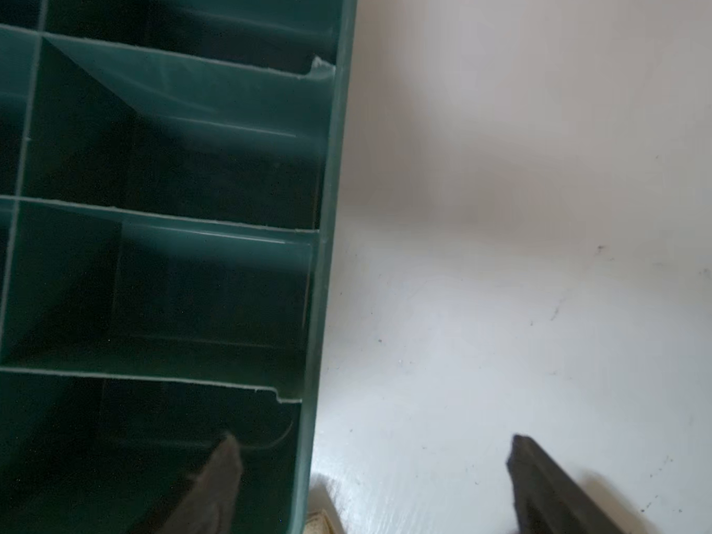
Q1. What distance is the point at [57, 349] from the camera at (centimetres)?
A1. The point at [57, 349] sits about 16.3 cm away.

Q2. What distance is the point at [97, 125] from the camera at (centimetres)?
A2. The point at [97, 125] sits about 17.3 cm away.

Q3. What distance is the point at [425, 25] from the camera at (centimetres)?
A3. The point at [425, 25] sits about 21.8 cm away.

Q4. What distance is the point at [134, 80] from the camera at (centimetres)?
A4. The point at [134, 80] sits about 16.5 cm away.

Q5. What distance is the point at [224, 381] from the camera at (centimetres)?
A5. The point at [224, 381] sits about 14.2 cm away.

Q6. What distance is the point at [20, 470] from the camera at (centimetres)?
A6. The point at [20, 470] sits about 15.3 cm away.

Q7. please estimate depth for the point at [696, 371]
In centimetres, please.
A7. About 22.5 cm.

